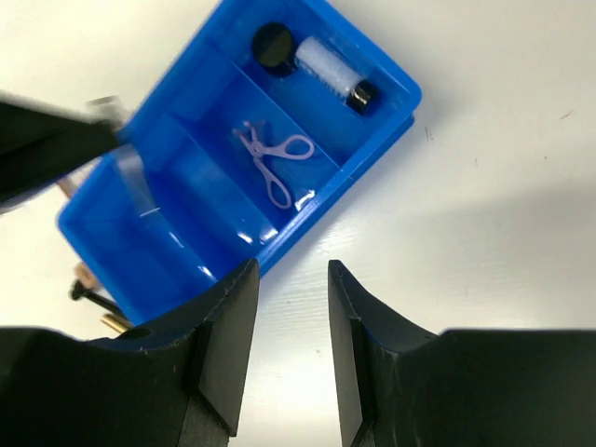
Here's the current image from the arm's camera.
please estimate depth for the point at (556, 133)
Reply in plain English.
Relative to the camera, the point at (556, 133) sits at a depth of 335 mm.

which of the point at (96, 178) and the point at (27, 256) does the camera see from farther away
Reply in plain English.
Looking at the point at (96, 178) and the point at (27, 256), the one further back is the point at (27, 256).

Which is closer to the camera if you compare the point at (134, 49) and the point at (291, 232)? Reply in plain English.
In the depth comparison of the point at (134, 49) and the point at (291, 232), the closer one is the point at (291, 232).

